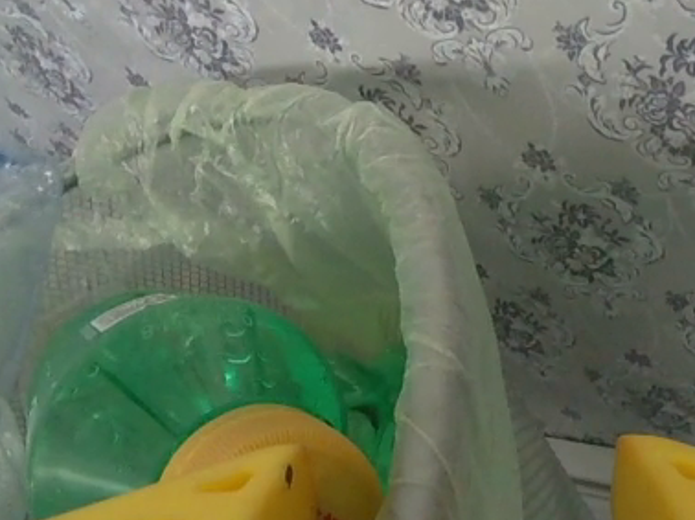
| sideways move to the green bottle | left by 62 millimetres |
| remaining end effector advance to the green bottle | 46 millimetres |
